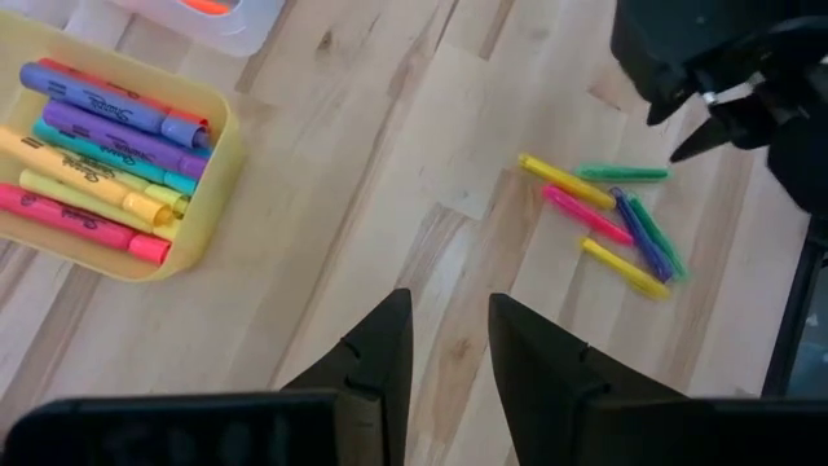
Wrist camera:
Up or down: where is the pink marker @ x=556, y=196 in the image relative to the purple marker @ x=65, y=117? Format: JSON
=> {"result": "down"}
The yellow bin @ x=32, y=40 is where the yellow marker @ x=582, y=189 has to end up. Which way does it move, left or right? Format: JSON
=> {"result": "left"}
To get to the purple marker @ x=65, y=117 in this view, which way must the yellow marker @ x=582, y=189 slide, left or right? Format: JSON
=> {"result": "left"}
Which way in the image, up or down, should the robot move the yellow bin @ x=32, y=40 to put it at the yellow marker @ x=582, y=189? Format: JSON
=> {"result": "down"}
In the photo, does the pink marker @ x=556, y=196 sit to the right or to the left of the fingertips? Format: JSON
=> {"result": "right"}
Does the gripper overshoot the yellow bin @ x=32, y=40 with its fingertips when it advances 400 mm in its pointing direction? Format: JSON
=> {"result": true}
